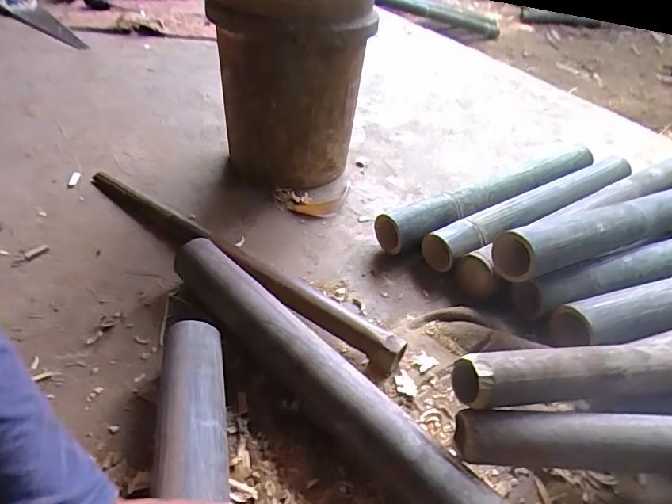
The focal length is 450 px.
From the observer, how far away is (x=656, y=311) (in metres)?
0.657

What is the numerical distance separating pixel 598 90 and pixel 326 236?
1873 mm

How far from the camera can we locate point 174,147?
3.366ft

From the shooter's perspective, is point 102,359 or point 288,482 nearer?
point 288,482

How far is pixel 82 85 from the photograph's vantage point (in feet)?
3.498

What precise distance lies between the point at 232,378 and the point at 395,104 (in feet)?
2.935

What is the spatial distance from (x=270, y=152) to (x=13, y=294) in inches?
19.07

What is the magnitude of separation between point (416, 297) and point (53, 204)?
67.4 centimetres

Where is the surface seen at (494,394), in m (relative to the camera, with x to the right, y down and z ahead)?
(0.164, 0.147, 0.463)

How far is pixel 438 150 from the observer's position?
111.1 centimetres

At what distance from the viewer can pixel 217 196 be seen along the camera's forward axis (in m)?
0.852

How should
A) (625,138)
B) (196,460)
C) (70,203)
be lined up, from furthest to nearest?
(625,138) → (70,203) → (196,460)

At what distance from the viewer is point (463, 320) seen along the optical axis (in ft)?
2.219

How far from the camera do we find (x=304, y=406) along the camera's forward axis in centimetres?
54.0

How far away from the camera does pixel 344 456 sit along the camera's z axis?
51.5 centimetres

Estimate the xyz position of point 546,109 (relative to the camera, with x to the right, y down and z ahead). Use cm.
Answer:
(63.2, -42.7, 134.5)

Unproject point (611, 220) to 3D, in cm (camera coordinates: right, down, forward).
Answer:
(44.5, -5.1, 72.4)

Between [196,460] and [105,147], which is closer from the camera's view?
[196,460]

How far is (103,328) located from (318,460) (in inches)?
13.44

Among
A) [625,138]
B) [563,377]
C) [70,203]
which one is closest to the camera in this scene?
[563,377]

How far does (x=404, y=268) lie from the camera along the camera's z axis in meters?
0.773

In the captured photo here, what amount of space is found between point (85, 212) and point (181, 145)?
29.0cm

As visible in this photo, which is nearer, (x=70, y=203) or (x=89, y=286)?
(x=89, y=286)
